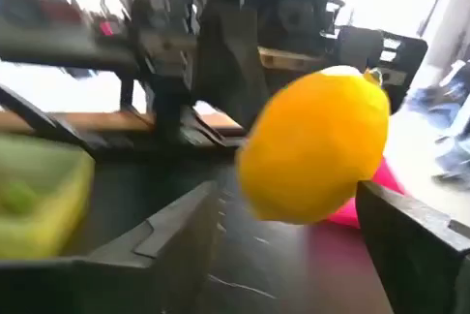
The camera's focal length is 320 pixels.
Aiming the tool tip at the yellow lemon at x=311, y=150 without moving forward requires 8 millimeters right and 11 millimeters up.
The forward offset of the yellow lemon at x=311, y=150 from the gripper's fingertips along the gripper's axis is 12 millimeters.
